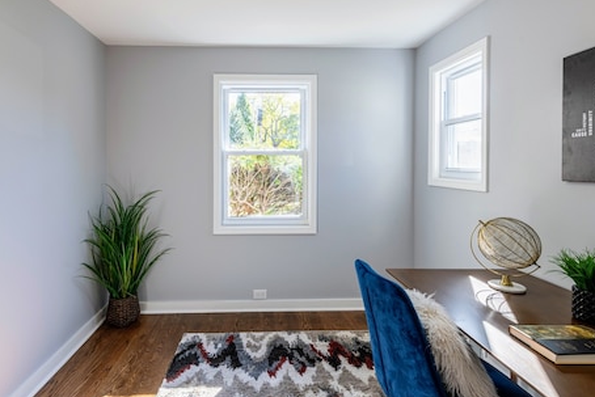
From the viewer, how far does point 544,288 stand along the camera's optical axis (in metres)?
1.86

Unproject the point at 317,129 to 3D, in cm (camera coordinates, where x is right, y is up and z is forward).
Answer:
(18, 67, 329)

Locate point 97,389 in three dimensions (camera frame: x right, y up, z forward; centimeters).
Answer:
(-123, -116, 215)

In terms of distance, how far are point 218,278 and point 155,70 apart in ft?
6.67

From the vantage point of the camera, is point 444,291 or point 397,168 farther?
point 397,168

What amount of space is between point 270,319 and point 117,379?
132 cm

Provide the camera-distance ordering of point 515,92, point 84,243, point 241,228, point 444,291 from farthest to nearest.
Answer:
point 241,228
point 84,243
point 515,92
point 444,291

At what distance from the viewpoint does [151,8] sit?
228cm

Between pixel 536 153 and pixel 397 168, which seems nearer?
pixel 536 153

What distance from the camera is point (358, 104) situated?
3325 mm

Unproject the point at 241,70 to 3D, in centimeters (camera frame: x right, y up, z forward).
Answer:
(-53, 121, 315)

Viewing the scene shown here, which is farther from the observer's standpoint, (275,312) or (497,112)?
(275,312)

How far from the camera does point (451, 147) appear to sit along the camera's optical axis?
9.83 ft

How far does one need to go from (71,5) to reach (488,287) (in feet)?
10.1

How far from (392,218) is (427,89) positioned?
1216 mm

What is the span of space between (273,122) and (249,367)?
2.08 meters

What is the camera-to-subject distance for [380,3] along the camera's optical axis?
2333mm

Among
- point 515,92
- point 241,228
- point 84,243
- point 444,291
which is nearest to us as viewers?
point 444,291

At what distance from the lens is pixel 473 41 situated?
8.15 feet

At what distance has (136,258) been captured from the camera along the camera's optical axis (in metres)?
2.98

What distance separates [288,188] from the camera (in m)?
3.43

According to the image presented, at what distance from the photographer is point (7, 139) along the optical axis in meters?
1.77

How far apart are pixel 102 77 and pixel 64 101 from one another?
733mm
